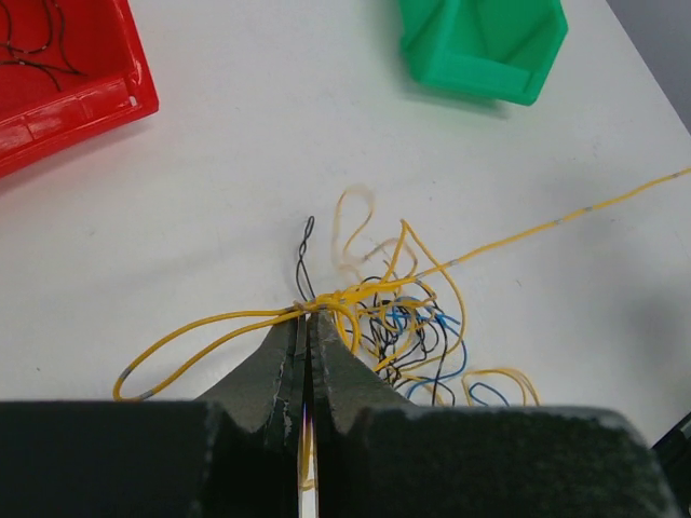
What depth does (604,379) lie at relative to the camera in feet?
1.317

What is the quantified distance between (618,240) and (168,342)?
424 millimetres

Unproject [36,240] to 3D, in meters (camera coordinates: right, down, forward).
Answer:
(-0.179, -0.011, 0.258)

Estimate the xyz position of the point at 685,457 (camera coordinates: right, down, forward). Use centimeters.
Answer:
(27.9, 16.3, 39.9)

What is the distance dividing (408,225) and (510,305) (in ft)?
0.348

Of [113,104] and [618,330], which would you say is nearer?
[113,104]

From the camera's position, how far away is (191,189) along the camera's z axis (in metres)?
0.308

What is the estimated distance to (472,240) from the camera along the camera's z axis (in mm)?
393

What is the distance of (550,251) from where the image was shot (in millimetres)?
426

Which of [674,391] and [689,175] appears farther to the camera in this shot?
[689,175]

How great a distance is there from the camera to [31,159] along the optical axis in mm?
246

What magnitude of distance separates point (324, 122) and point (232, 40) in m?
0.096

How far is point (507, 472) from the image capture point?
1.21 inches

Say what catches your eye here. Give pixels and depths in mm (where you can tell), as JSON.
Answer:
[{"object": "white flat table", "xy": [206, 183], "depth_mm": 314}, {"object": "long yellow cable", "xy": [552, 221]}]

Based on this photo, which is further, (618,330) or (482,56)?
(482,56)

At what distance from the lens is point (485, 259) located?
1.286ft

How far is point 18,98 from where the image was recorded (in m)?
0.274

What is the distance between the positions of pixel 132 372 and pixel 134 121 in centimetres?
15.2
